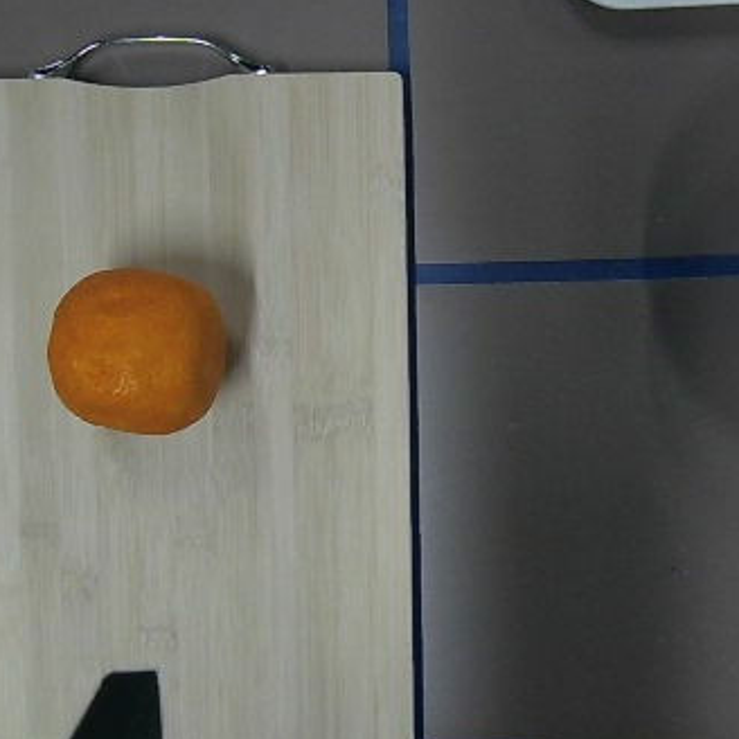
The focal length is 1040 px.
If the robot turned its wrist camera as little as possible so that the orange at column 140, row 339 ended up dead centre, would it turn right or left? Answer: left
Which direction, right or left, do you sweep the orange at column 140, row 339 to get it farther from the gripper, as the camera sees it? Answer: left
